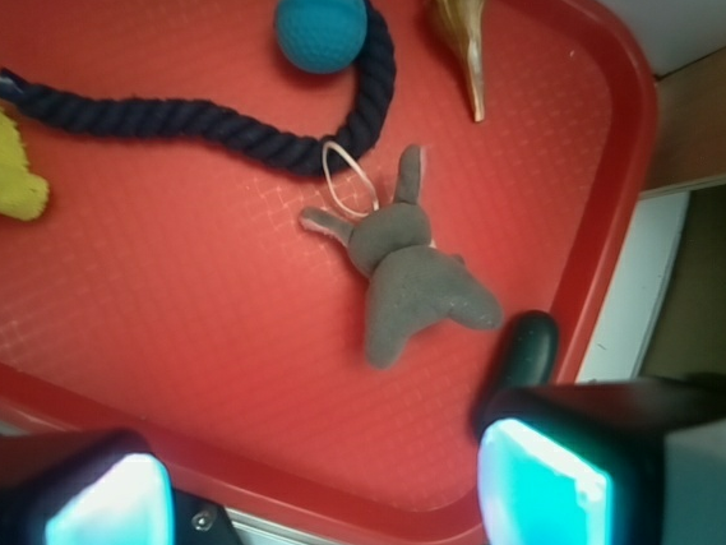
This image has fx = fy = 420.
How far is the gray animal seen at (407, 269) to the point at (359, 488) in centimeters? Roughly is fine. Format: JSON -> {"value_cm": 12}
Estimate the distance between the camera and the gray animal seen at (407, 269). Answer in centimeters. Roughly is fine. Format: JSON -> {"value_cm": 17}
Which one is more distant from the lens: the point at (564, 166) or the point at (303, 534)? Format: JSON -> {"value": "point at (564, 166)"}
